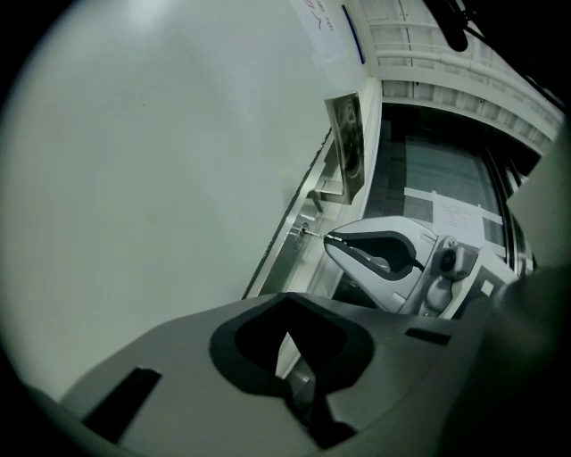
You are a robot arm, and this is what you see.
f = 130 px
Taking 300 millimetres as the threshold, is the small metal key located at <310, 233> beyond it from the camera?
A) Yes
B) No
B
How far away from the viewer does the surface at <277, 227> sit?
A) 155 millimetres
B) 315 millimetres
A
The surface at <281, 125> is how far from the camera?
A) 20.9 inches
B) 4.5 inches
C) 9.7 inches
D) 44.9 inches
B
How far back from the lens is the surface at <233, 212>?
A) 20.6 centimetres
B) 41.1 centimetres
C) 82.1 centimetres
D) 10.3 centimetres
D
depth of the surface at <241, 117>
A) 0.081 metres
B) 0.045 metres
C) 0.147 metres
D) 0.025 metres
A
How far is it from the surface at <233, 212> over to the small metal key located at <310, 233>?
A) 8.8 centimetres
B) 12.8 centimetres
B
